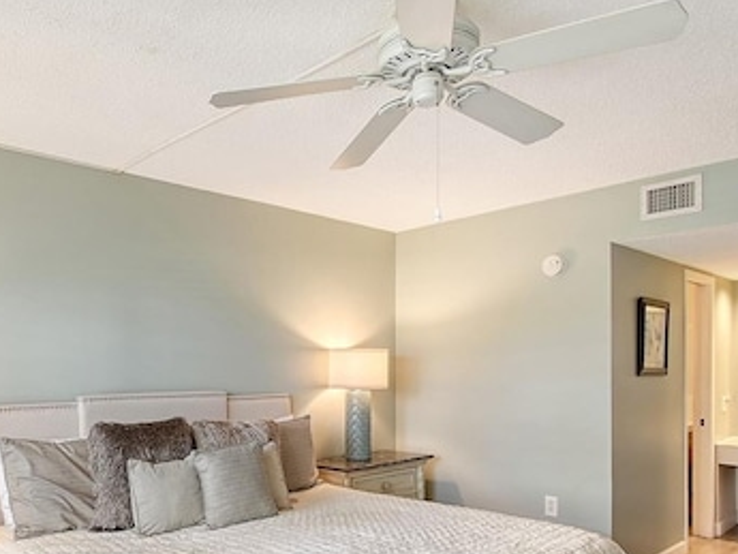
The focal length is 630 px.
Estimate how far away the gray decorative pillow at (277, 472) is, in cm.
306.2
